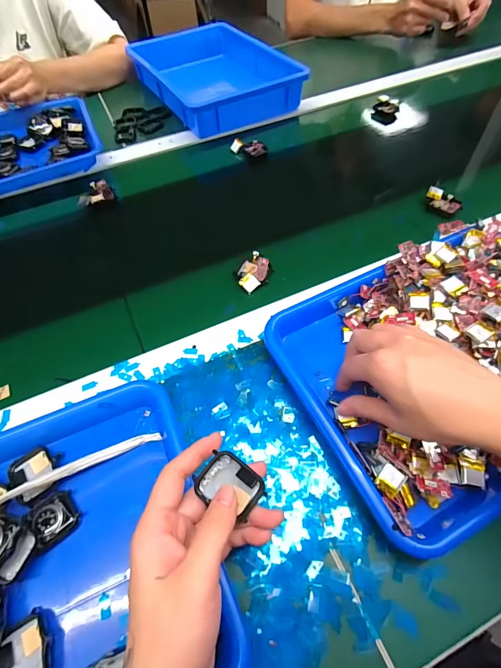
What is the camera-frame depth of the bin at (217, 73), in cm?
70.7
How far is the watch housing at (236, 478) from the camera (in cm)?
25.2
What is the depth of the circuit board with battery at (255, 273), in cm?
44.6
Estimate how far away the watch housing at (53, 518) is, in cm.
29.3
